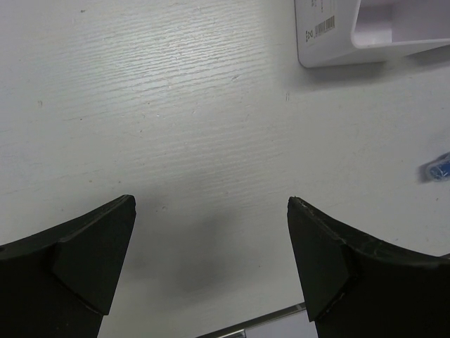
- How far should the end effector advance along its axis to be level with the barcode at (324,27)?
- 114 mm ahead.
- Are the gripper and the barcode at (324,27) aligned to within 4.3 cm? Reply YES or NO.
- NO
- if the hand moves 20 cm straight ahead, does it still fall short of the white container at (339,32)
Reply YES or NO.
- NO
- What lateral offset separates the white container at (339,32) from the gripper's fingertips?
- Just about 80 mm to the right.
